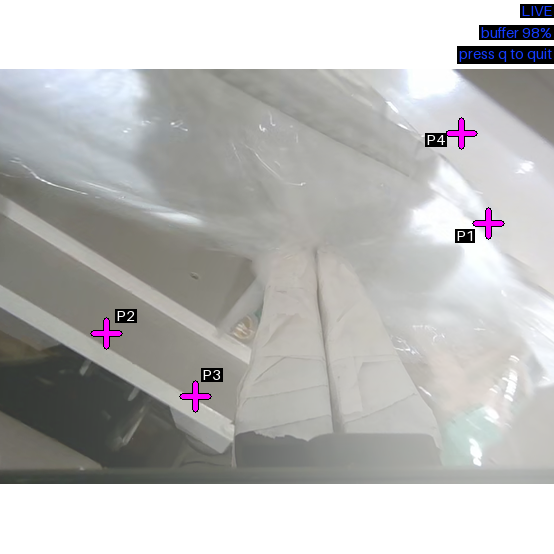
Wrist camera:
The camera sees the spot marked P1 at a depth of 13.9 inches.
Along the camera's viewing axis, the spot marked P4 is 12.9 inches out.
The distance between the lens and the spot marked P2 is 10.1 inches.
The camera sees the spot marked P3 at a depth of 10.1 inches.
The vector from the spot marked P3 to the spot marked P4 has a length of 12.3 inches.
